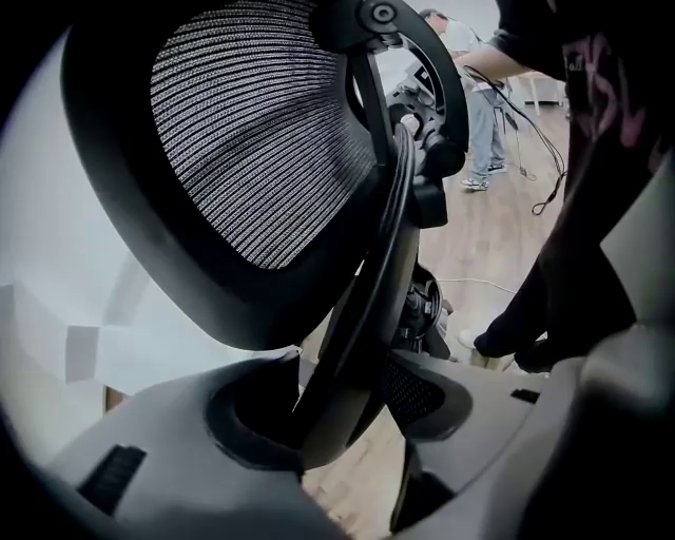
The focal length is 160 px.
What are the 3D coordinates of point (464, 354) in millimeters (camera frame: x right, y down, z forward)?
(717, 474, 701)

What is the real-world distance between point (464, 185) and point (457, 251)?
0.838 meters

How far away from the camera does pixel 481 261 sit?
2.885 ft

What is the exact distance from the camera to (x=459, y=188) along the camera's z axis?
1251mm

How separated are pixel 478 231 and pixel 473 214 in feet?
0.636

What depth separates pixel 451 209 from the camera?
120.7 cm

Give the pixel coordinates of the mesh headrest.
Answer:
[253,147]

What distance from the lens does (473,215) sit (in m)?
1.054

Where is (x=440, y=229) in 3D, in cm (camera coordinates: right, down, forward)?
(86.9, -35.9, 119.6)

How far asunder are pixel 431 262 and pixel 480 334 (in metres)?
0.611

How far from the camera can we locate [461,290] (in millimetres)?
886

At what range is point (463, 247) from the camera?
1002 millimetres

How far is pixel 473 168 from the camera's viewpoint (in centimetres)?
123.8

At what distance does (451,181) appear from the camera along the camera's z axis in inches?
52.99

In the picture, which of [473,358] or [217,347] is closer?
[473,358]

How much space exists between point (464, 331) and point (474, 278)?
0.357m
